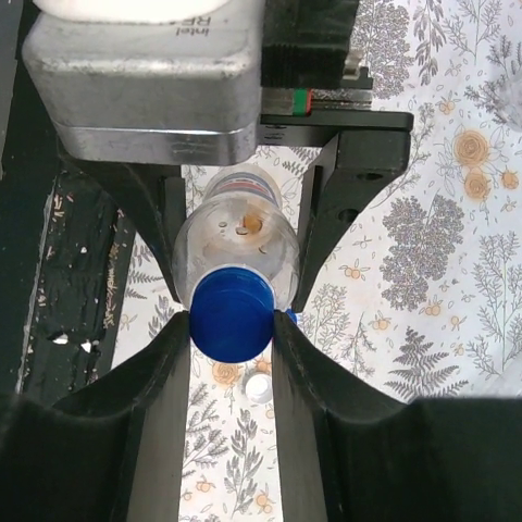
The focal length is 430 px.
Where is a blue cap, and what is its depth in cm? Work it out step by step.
Location: (231, 314)
Opposite edges: (232, 268), (232, 362)
Span in pixels = 362 - 268 = 94 px
Real span ~ 3.3 cm
Depth = focal length * real span / span in pixels = 430 * 3.3 / 94 = 15.1 cm
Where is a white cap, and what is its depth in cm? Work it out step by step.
Location: (257, 388)
Opposite edges: (258, 373), (258, 402)
Span in pixels = 402 - 373 = 29 px
Real span ~ 3.0 cm
Depth = focal length * real span / span in pixels = 430 * 3.0 / 29 = 44.5 cm
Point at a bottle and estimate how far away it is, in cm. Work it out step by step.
Location: (235, 247)
Opposite edges: (177, 283), (297, 245)
Span in pixels = sqrt((297 - 177)**2 + (283 - 245)**2) = 126 px
Real span ~ 5.6 cm
Depth = focal length * real span / span in pixels = 430 * 5.6 / 126 = 19.1 cm
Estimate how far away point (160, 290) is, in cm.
43.3
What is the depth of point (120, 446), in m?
0.05
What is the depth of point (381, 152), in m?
0.13
